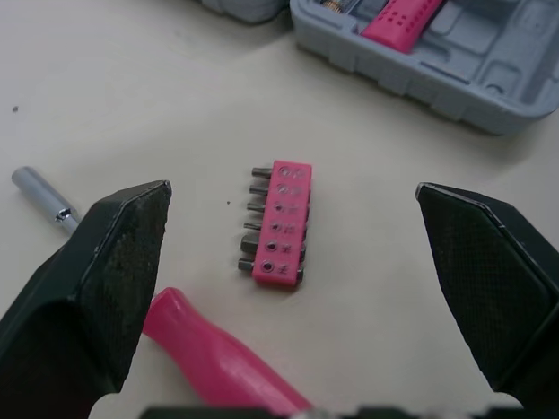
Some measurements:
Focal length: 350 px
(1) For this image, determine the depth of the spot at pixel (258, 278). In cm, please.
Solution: I'd estimate 12.3 centimetres.
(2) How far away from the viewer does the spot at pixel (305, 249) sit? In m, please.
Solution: It's 0.129 metres away.
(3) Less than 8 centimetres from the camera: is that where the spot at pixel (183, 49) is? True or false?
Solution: False.
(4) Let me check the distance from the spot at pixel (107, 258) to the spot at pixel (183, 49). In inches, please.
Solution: It comes to 5.7 inches.
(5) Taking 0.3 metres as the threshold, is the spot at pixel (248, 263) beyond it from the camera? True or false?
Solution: False.
